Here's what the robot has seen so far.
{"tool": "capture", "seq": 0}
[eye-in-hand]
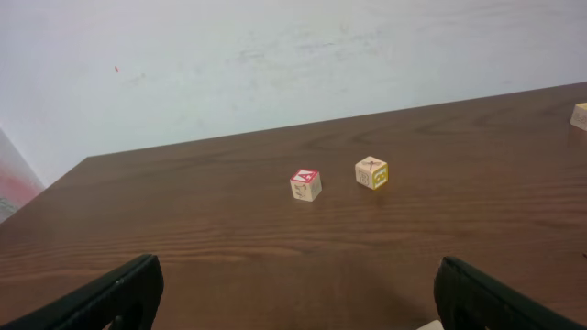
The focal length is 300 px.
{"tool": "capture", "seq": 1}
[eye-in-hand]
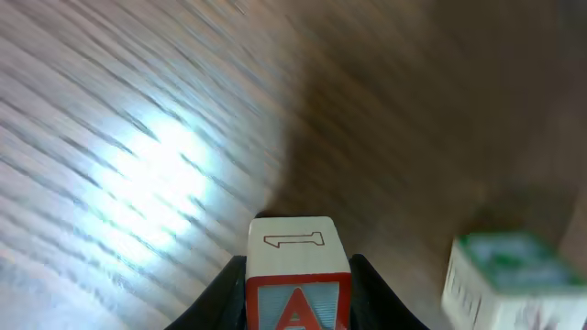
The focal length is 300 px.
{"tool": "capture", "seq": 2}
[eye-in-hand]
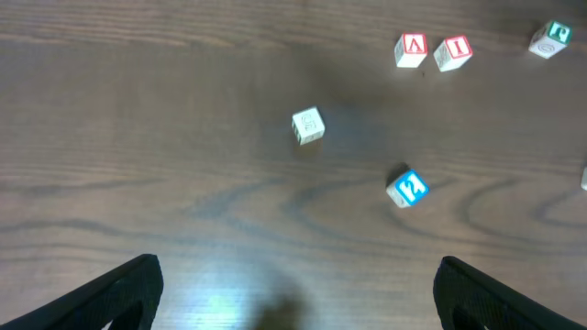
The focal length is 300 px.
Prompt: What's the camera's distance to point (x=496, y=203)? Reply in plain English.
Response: The distance from the camera to point (x=496, y=203) is 36.4 centimeters.

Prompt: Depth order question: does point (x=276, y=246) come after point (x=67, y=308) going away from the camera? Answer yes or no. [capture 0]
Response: Yes

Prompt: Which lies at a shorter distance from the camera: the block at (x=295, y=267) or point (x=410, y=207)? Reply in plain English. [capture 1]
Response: Of the block at (x=295, y=267) and point (x=410, y=207), the shallower in depth is the block at (x=295, y=267).

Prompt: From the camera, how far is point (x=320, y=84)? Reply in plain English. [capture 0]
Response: The range from the camera to point (x=320, y=84) is 59.8 centimeters.

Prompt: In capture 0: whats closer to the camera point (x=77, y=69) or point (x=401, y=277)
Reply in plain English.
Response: Comparing point (x=77, y=69) with point (x=401, y=277), the nearer to the camera is point (x=401, y=277).

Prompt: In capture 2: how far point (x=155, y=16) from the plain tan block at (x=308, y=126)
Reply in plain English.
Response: Straight-line distance, point (x=155, y=16) to the plain tan block at (x=308, y=126): 26.5 centimeters.

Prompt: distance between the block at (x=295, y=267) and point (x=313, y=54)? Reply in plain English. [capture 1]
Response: Going straight from the block at (x=295, y=267) to point (x=313, y=54) covers 6.2 centimeters.

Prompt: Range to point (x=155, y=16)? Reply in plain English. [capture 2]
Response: Point (x=155, y=16) is at a depth of 40.1 centimeters.

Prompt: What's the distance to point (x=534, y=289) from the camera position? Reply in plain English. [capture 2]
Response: The camera's distance to point (x=534, y=289) comes out to 34.4 centimeters.

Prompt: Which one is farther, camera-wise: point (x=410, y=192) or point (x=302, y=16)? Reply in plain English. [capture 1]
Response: Comparing point (x=410, y=192) with point (x=302, y=16), the object at greater depth is point (x=410, y=192).

